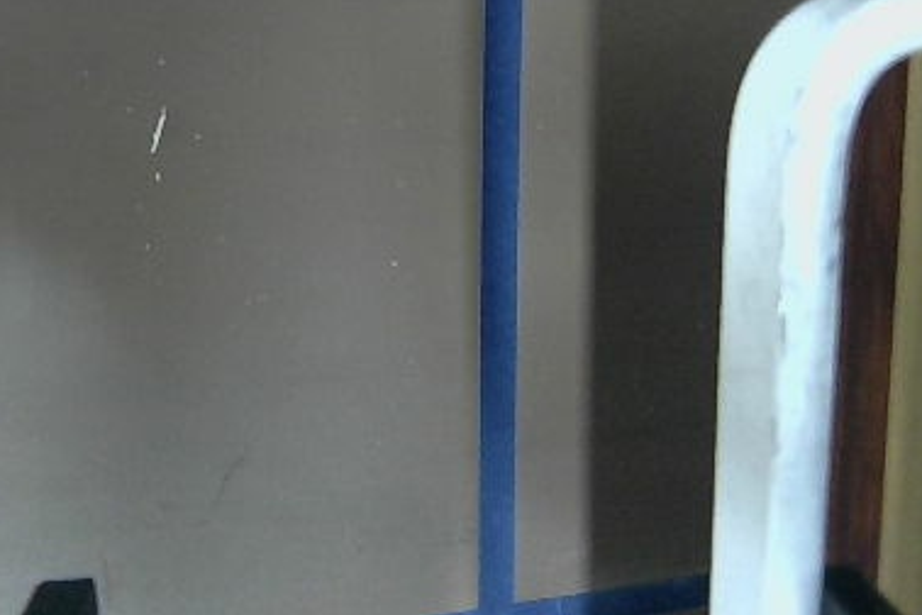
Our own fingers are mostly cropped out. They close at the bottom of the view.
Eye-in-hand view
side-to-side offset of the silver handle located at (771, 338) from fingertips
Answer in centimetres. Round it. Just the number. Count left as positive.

-3

